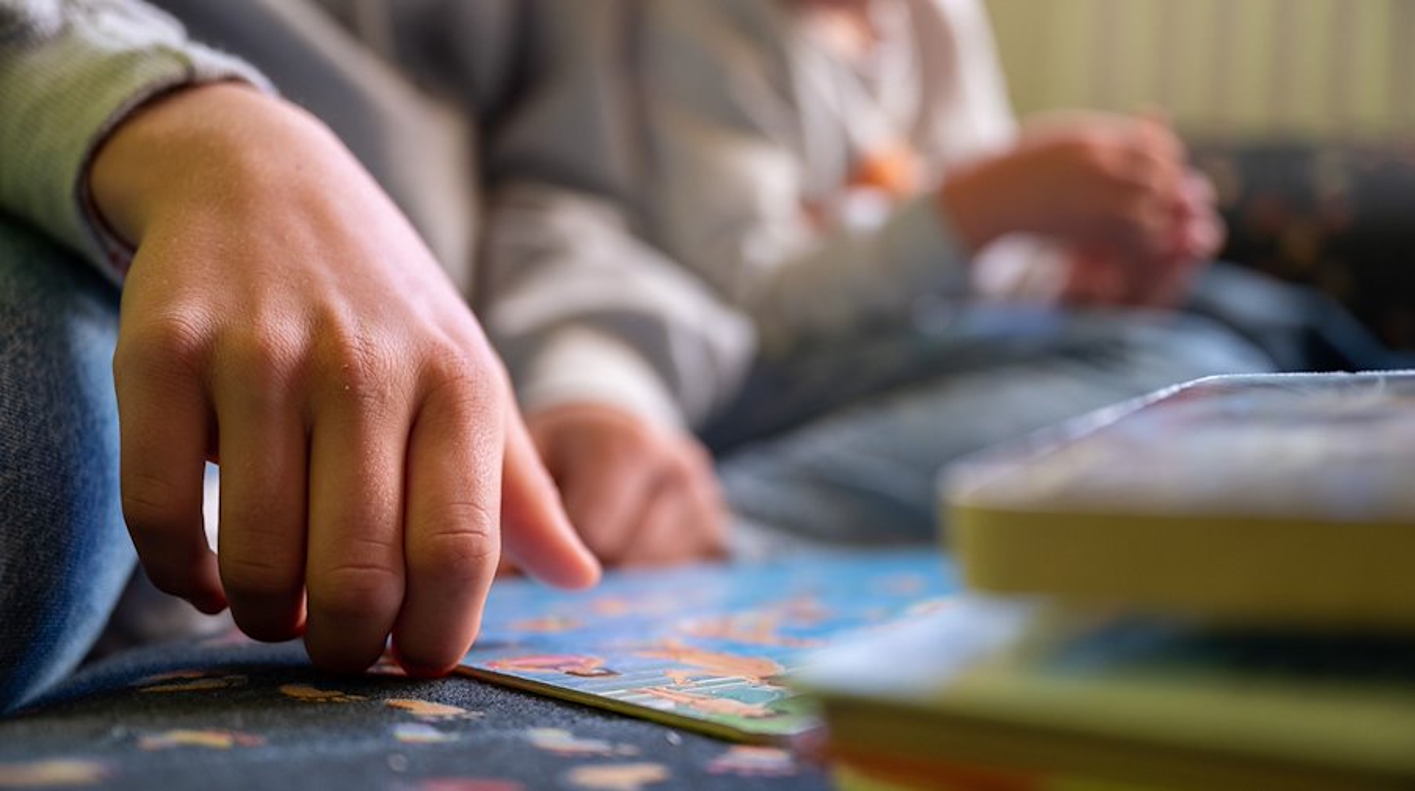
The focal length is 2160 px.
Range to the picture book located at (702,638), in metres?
0.611 m

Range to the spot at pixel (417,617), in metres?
0.529 m

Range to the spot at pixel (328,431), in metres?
0.525 m

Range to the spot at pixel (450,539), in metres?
0.519 m

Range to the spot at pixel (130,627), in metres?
0.681 m

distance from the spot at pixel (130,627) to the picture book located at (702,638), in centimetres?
19.4 cm

